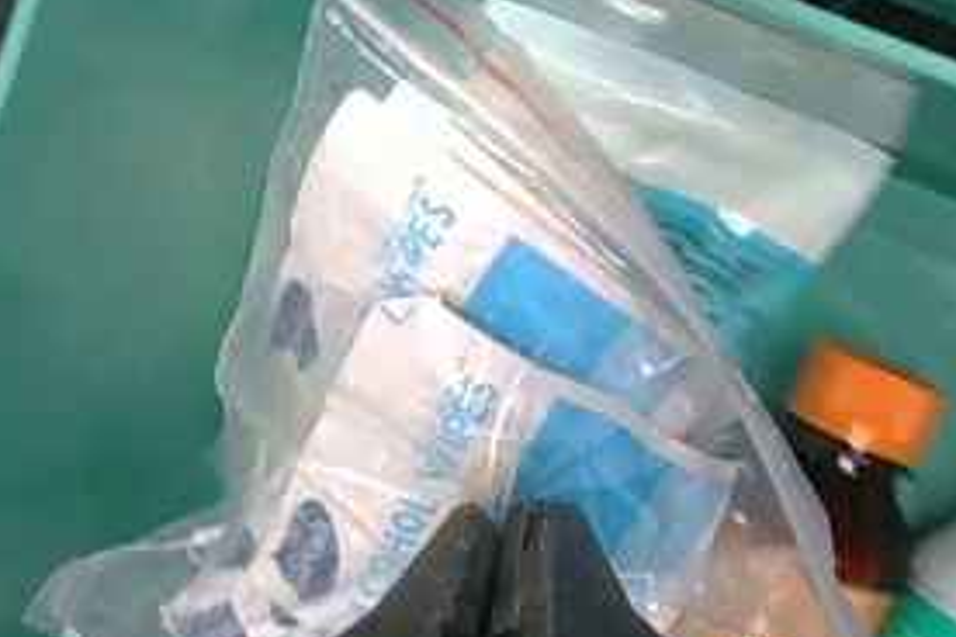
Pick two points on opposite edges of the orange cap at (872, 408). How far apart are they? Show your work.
Real size ~ 2.8 cm
Opposite edges: (800, 375), (929, 434)
Apparent size = sqrt((929 - 800)**2 + (434 - 375)**2) = 142 px
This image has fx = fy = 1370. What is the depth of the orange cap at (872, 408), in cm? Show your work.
Distance from the camera = focal length * real size / apparent size = 1370 * 2.8 / 142 = 27.0 cm
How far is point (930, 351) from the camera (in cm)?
28.9
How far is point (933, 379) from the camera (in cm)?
28.9
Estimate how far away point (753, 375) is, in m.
0.29
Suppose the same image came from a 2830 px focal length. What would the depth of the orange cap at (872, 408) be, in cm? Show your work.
Distance from the camera = focal length * real size / apparent size = 2830 * 2.8 / 142 = 55.8 cm
